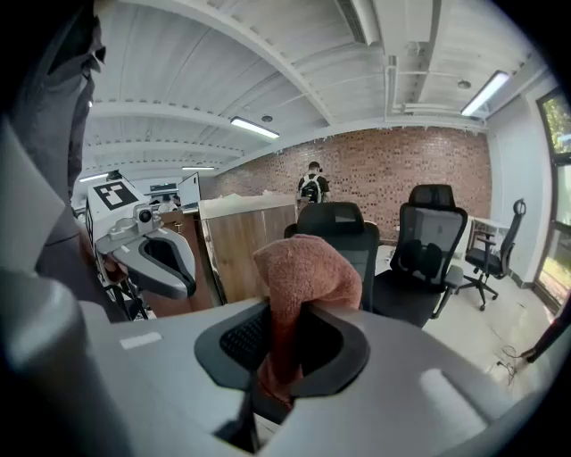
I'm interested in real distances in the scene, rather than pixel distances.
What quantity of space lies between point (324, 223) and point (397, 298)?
0.681 m

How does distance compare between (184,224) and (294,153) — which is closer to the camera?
(184,224)

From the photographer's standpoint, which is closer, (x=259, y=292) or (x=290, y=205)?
(x=259, y=292)

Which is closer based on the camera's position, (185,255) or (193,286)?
(193,286)

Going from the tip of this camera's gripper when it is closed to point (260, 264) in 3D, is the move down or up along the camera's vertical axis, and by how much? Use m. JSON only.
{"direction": "up", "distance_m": 0.025}

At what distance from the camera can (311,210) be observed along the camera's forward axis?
0.722m

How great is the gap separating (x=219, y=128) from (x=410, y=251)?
401.2cm

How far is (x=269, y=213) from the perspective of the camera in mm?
853

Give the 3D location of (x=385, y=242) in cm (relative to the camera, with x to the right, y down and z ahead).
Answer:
(214.3, 30.4, 251.0)

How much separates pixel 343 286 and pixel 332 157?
334.3 cm

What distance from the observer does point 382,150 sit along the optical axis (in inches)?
86.57

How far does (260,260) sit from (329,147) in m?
3.434

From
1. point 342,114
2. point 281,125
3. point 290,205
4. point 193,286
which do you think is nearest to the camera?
point 193,286

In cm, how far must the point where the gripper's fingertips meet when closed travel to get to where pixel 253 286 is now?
76.7

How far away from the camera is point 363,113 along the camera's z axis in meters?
2.069

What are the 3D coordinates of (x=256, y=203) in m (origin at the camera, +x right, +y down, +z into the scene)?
(-0.167, -0.136, 0.739)

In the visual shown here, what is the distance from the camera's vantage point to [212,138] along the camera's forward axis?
298.4cm

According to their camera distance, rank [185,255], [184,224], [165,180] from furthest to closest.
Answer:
[165,180], [184,224], [185,255]

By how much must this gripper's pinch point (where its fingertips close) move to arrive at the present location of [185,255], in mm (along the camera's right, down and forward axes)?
(-126, -17, 45)

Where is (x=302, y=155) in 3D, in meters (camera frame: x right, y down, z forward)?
(0.423, -1.845, 3.173)

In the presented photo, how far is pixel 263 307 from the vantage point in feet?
0.264

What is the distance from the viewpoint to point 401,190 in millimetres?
2187

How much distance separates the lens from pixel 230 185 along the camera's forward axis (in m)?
4.996

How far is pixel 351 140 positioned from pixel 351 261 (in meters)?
2.998

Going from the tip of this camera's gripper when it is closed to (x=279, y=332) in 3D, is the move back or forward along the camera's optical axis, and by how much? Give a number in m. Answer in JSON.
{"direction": "back", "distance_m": 0.025}

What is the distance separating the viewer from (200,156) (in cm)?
373.3

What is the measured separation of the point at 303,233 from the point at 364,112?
10.255ft
